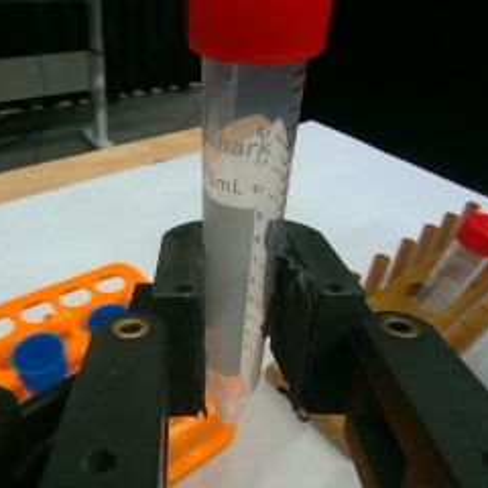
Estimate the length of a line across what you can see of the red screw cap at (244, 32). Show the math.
Real size ≈ 1.8 cm
Opposite edges: (190, 32), (326, 32)
Size in pixels = 326 - 190 = 136 px
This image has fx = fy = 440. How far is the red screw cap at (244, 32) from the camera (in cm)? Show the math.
Depth = focal length * real size / size in pixels = 440 * 1.8 / 136 = 5.8 cm
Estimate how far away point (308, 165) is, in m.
0.535
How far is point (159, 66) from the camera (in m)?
2.477
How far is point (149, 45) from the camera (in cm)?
236.0
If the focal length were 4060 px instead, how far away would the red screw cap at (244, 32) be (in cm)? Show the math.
Depth = focal length * real size / size in pixels = 4060 * 1.8 / 136 = 53.7 cm
